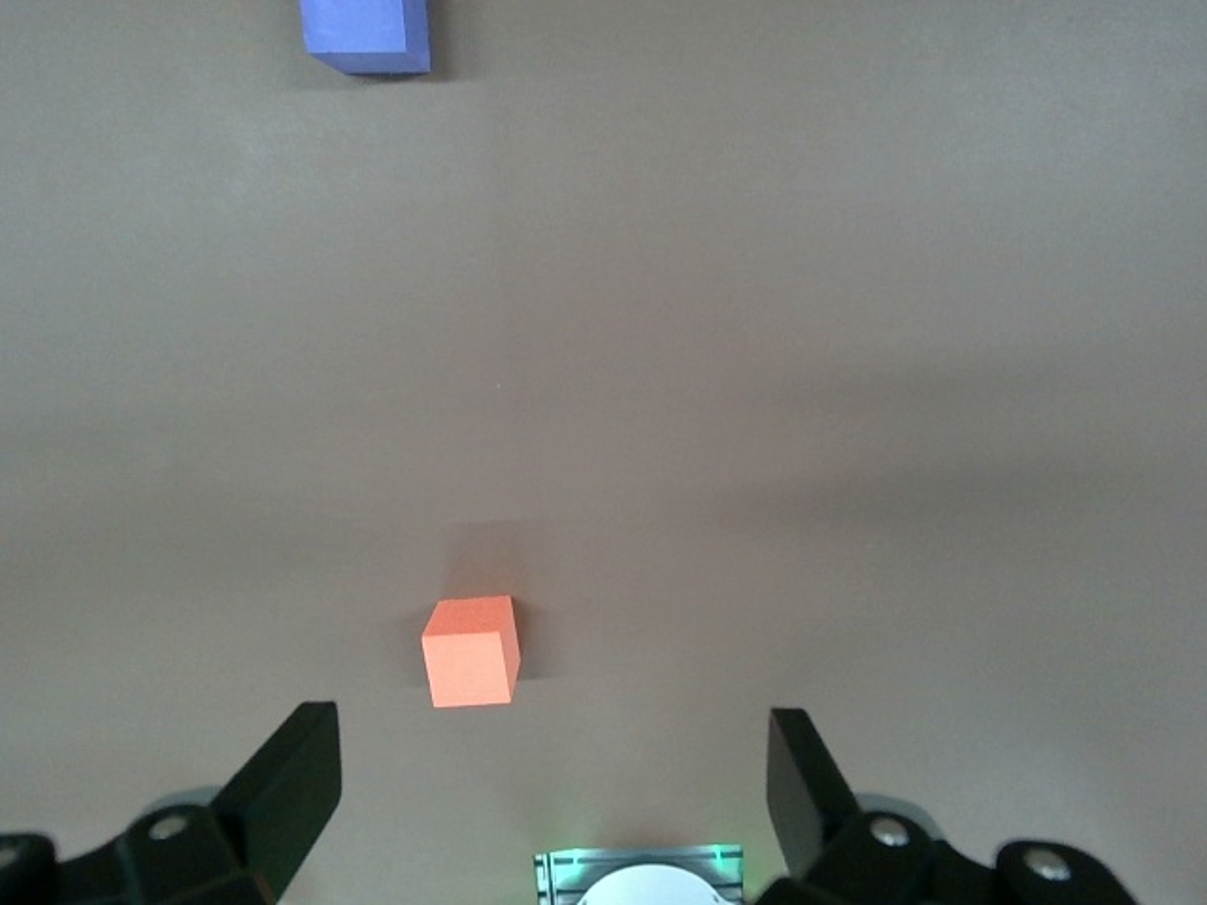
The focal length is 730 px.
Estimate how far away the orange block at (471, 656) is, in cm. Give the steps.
Real span ≈ 8.2 cm
Opposite edges: (467, 598), (475, 703)
Span in pixels = sqrt((475 - 467)^2 + (703 - 598)^2) = 105 px
Depth = focal length * real span / span in pixels = 730 * 8.2 / 105 = 57.0 cm
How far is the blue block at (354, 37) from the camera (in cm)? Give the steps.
Real span ≈ 7.3 cm
Opposite edges: (304, 37), (427, 37)
Span in pixels = 427 - 304 = 123 px
Depth = focal length * real span / span in pixels = 730 * 7.3 / 123 = 43.3 cm
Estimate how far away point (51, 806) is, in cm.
65.9
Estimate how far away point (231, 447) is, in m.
0.558
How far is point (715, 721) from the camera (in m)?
0.636
